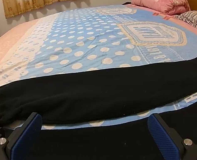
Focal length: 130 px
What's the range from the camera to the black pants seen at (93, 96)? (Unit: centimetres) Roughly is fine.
28 centimetres, roughly.

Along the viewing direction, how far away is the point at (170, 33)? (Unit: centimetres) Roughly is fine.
Maybe 54 centimetres.

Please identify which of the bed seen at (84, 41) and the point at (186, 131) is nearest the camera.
The nearer one is the point at (186, 131).

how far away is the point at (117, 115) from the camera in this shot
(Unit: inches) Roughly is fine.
Its depth is about 9 inches.

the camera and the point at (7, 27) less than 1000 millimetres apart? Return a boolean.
false

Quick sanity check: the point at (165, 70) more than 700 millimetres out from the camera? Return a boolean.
false

